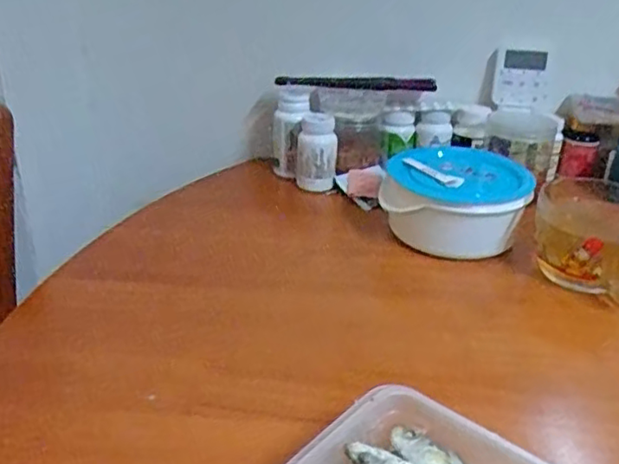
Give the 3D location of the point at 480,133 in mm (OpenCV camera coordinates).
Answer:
(230, -133, 807)

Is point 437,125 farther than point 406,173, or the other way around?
point 437,125

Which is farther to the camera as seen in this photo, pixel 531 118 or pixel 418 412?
pixel 531 118

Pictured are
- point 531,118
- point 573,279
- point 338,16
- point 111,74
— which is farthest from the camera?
point 531,118

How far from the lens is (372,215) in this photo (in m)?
0.73

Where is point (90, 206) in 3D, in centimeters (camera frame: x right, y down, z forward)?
(-34.9, -4.1, 97.4)

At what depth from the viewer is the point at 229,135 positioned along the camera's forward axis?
90.5cm

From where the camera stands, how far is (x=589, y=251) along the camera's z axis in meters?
0.54

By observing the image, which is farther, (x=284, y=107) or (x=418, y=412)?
(x=284, y=107)

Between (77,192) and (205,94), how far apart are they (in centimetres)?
30.5

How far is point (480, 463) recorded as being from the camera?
33.7 centimetres

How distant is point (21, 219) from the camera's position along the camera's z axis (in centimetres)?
82.3

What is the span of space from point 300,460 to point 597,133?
68.4cm

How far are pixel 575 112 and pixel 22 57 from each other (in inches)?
26.87

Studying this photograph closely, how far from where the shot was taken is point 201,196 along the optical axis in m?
0.76

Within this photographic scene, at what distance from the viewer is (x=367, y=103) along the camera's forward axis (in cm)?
80.9

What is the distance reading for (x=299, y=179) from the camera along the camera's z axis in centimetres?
76.9

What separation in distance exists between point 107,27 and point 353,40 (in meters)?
0.40

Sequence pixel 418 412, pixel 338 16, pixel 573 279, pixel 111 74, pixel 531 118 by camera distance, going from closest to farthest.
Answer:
pixel 418 412 < pixel 573 279 < pixel 111 74 < pixel 338 16 < pixel 531 118

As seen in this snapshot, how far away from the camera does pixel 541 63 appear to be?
0.81m

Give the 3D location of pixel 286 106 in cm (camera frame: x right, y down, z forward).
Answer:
(-3.1, -16.8, 80.7)

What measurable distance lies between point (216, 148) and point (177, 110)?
14.9 cm

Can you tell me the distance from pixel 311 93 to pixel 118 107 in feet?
0.81
